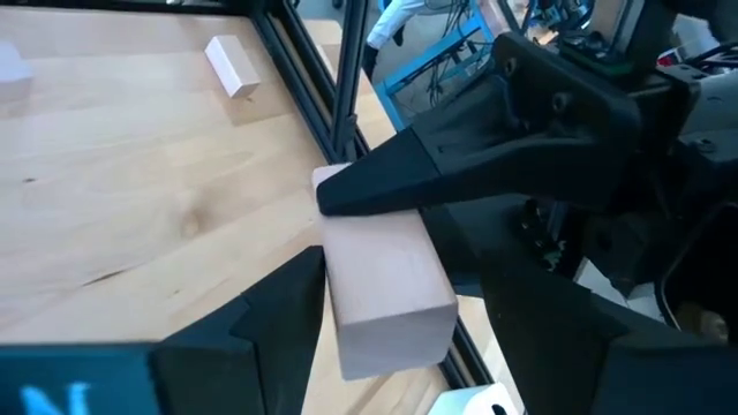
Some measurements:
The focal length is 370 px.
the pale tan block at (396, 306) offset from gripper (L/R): left 0.4 cm
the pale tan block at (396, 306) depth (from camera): 8.9 cm
